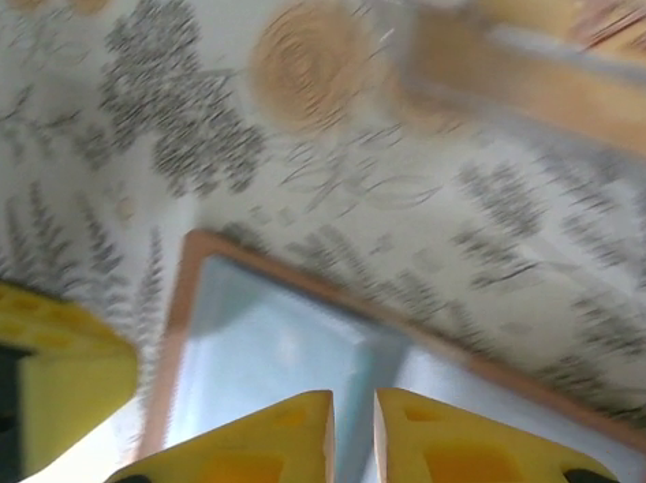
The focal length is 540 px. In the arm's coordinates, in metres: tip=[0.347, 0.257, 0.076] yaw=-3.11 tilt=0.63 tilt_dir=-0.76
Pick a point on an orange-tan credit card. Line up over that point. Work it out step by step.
Orange-tan credit card: pixel (618, 22)
Going straight down, the gripper lands at: (453, 338)
Error right in the picture ≈ 0.042 m
Error up in the picture ≈ 0.071 m
Picture right, in the arm's axes = (cos(yaw), sin(yaw)) = (cos(-3.11), sin(-3.11)) = (-1.000, -0.032)
Picture up, in the arm's axes = (-sin(yaw), cos(yaw)) = (0.032, -1.000)
Move = error right × picture right + error up × picture up = 0.042 × (-1.000, -0.032) + 0.071 × (0.032, -1.000) = (-0.040, -0.072) m
Target = tip + move = (0.347, 0.257) + (-0.040, -0.072) = (0.307, 0.185) m
Length of the move = √((-0.040)² + (-0.072)²) = 0.082 m
Lined up already (within 0.02 m)? 0.082 ≥ 0.02, so no
